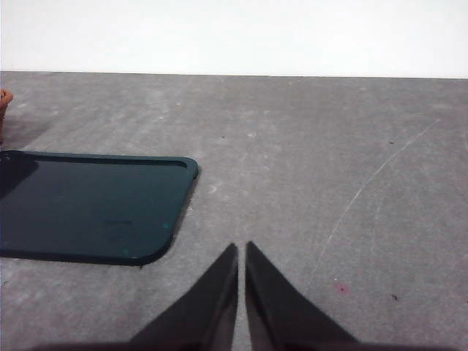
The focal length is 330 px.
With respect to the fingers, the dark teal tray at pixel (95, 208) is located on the left.
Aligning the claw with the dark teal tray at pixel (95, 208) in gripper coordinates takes 6 in to the left and 3 in down.
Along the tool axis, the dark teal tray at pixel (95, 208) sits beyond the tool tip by 7 in.
